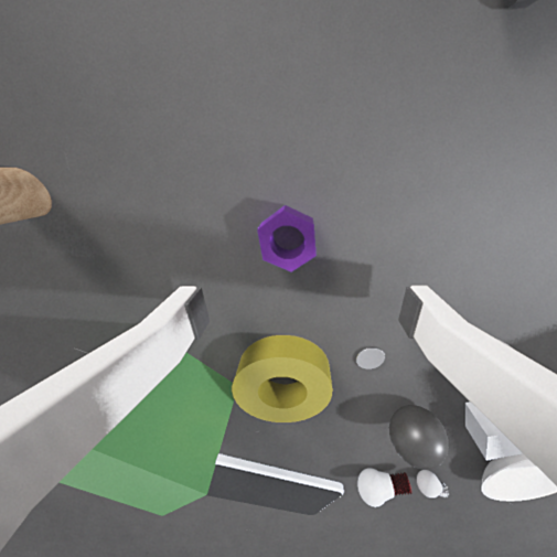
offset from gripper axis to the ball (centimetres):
right: 7.7, down: 10.1
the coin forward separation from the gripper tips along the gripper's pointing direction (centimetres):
1.6
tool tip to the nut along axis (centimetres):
1.0
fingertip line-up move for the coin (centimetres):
right: 4.5, down: 5.5
